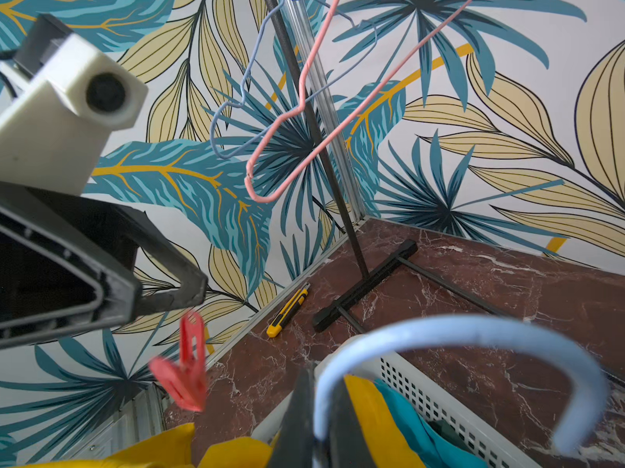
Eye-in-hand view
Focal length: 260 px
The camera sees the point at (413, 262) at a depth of 628 mm.
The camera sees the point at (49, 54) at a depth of 126 mm.
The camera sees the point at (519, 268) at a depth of 506 mm.
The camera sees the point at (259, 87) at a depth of 640 mm.
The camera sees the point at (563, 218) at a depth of 469 mm.
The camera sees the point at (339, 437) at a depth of 64 mm.
